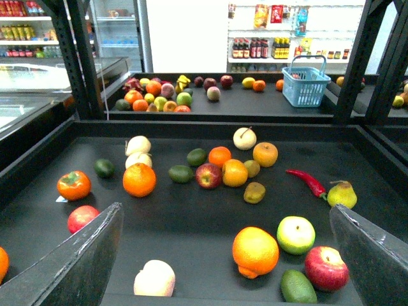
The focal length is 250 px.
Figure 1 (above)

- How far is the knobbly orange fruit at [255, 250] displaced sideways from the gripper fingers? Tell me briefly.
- Estimate: 9.3 centimetres right.
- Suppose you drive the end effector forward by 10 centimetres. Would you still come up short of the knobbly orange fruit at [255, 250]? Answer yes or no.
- yes
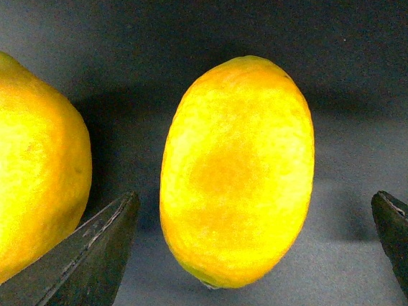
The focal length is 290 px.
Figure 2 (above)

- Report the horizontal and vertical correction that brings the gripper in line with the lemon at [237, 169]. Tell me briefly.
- Move 0.6 centimetres left and 2.2 centimetres up.
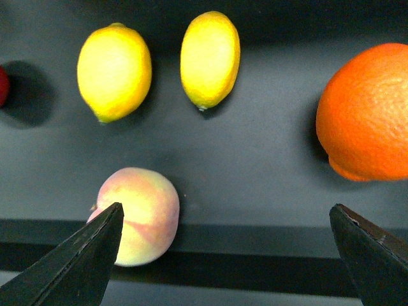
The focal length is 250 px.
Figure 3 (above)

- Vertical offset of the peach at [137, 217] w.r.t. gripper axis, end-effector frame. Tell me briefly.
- Go 6.5 centimetres down.
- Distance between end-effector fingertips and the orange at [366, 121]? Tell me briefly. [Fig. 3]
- 11.2 centimetres.
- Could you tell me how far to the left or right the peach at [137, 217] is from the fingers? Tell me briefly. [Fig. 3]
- Should be 5.8 centimetres left.
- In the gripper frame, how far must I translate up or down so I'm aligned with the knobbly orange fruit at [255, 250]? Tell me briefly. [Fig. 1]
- I'd say 34.5 centimetres down.
